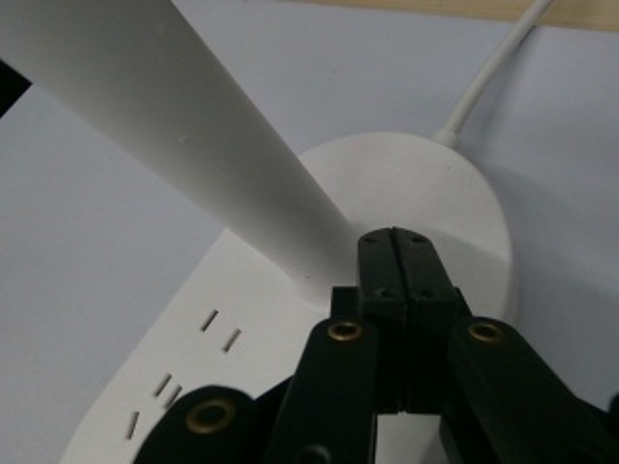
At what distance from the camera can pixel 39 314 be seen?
240mm

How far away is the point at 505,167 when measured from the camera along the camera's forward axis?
0.148 metres

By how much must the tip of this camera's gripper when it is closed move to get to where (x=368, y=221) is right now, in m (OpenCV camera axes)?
(-0.001, -0.010, 0.018)

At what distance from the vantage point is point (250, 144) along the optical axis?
0.078 metres

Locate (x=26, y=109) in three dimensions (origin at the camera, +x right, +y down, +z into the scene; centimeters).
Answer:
(-24.7, -10.8, 39.0)

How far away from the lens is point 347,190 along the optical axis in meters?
0.138

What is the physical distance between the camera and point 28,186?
0.318m

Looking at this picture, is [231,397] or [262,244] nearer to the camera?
[231,397]

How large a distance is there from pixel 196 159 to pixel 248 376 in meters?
0.073

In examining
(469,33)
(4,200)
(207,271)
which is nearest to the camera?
(207,271)

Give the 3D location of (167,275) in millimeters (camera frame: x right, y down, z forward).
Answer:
(-67, 21, 205)

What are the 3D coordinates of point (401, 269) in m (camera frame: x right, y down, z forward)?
(0.018, 0.007, 0.080)

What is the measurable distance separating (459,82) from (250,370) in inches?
5.60

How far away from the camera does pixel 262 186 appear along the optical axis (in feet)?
0.277

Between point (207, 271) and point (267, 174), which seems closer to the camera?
point (267, 174)

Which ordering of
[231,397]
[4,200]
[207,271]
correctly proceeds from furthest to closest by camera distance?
[4,200], [207,271], [231,397]

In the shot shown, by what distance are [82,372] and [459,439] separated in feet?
0.630

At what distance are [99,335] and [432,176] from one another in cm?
17.3

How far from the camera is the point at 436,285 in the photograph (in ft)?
0.240

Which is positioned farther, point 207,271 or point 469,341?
point 207,271

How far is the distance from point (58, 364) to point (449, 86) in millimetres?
224

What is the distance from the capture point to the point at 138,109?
65mm

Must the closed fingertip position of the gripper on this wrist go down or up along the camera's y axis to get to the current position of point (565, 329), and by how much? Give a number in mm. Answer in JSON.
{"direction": "down", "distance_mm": 22}

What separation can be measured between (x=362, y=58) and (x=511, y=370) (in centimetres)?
18.8

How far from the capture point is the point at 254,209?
0.088 metres

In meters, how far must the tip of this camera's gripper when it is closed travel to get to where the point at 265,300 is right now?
0.042

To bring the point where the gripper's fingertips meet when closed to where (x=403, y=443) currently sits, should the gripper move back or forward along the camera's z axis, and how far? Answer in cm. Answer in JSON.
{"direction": "back", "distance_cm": 1.7}
